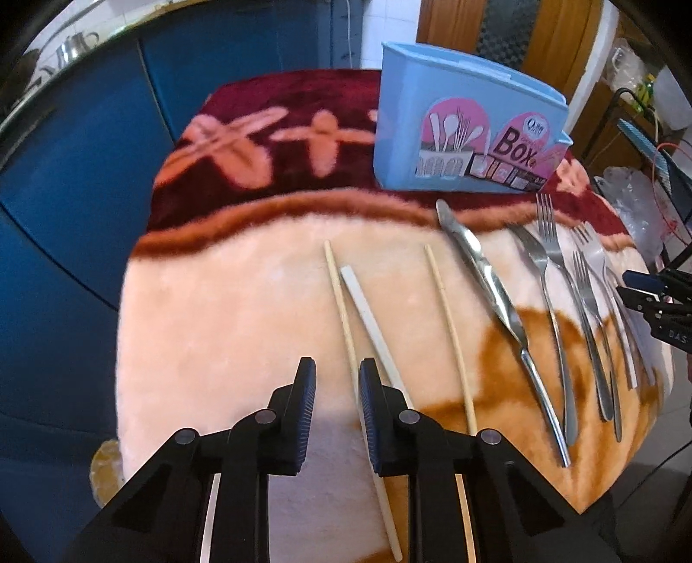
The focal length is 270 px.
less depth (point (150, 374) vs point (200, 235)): point (150, 374)
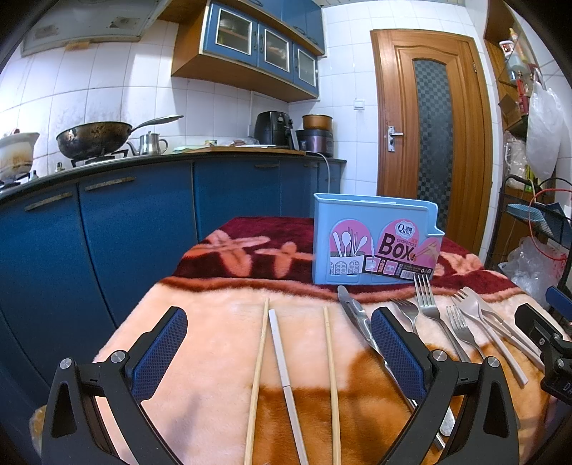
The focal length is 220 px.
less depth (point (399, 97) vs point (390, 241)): point (390, 241)
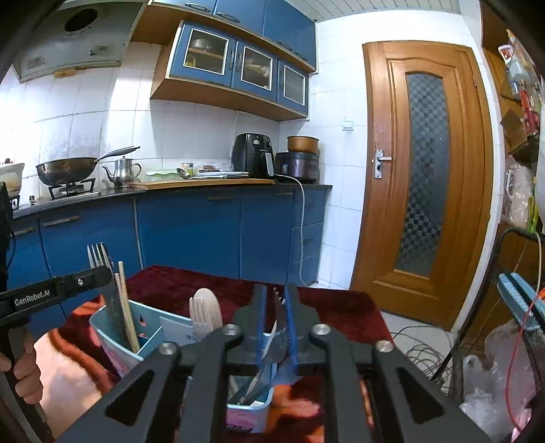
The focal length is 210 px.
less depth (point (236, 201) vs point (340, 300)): point (340, 300)
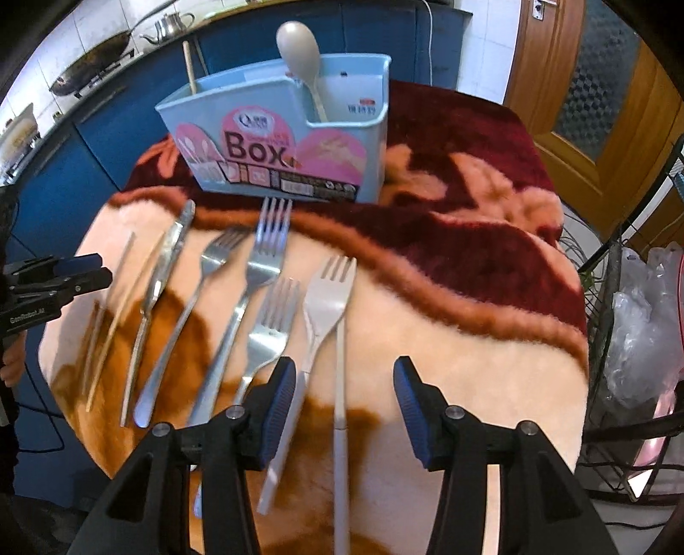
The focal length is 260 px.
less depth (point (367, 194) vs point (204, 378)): point (204, 378)
